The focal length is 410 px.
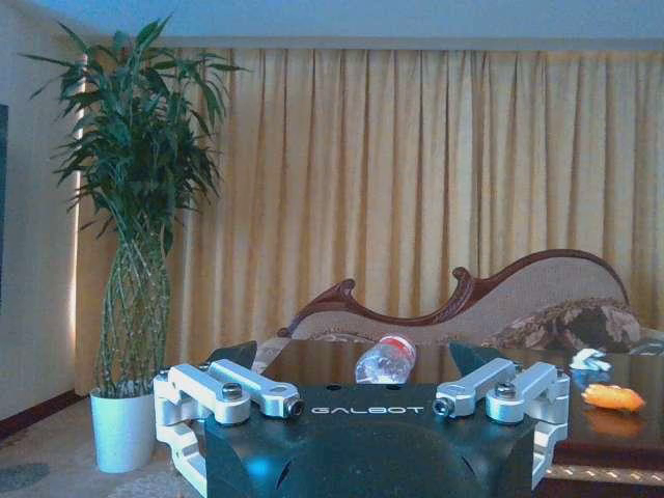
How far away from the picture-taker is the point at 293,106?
2.626m

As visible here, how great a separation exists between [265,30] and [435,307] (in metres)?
1.926

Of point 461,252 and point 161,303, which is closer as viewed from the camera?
point 161,303

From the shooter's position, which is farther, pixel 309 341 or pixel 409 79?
pixel 409 79

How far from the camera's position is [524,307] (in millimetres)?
1925

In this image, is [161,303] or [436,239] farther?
[436,239]

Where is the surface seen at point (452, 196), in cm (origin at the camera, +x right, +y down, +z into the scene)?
(73.4, -35.6, 253.1)

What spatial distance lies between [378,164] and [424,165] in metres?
0.291

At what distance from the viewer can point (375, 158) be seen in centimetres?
259.0

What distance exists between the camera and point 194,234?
262.8cm

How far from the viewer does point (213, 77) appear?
264.3 centimetres

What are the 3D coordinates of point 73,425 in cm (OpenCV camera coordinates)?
(-147.8, 97.3, 228.5)

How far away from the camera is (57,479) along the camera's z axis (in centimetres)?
176.2

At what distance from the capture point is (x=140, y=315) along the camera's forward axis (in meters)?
1.969

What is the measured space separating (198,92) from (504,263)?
88.48 inches

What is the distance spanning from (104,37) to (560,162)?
2.929 metres

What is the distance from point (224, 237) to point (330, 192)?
0.737 metres

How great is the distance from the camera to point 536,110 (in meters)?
2.576

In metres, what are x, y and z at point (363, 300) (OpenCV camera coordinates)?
(0.183, 0.290, 2.565)

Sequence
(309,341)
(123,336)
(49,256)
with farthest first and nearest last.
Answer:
1. (49,256)
2. (123,336)
3. (309,341)

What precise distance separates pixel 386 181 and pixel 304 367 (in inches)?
80.75

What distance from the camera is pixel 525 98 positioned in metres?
2.589

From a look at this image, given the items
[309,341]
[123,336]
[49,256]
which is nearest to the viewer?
[309,341]
